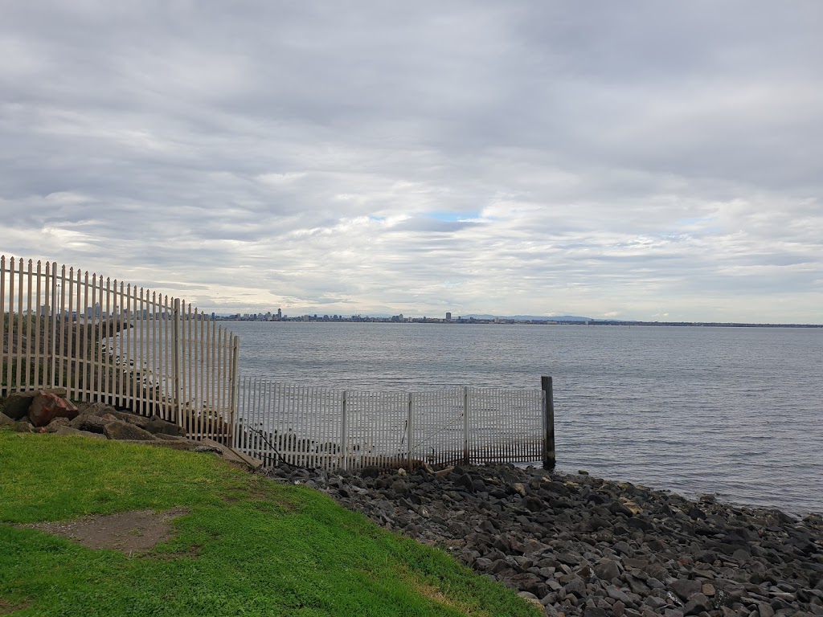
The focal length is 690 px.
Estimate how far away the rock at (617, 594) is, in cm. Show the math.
Endpoints: (605, 588), (633, 603)
Real size: about 41.7 cm
Size in the image = sqrt((633 - 605)^2 + (603 - 588)^2) = 32 px
Distance = focal length * real size / size in the image = 690 * 41.7 / 32 = 899.2 cm
